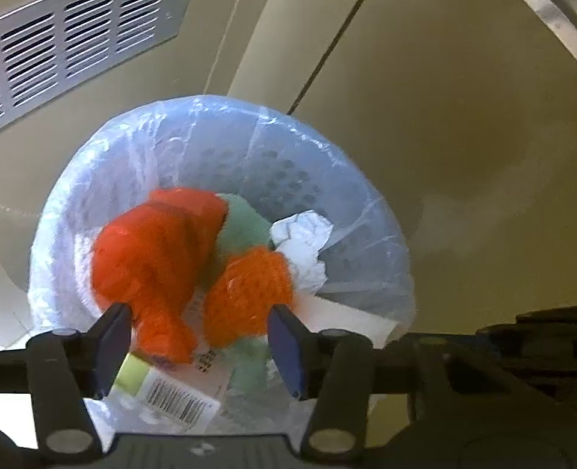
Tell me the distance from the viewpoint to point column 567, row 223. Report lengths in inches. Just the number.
11.3
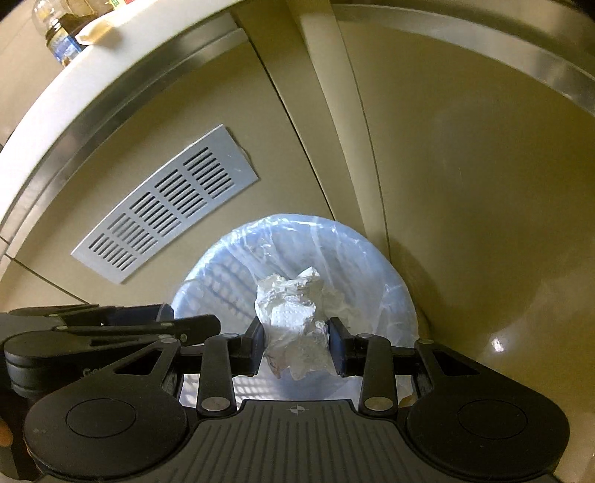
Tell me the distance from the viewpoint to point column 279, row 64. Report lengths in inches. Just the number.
8.4
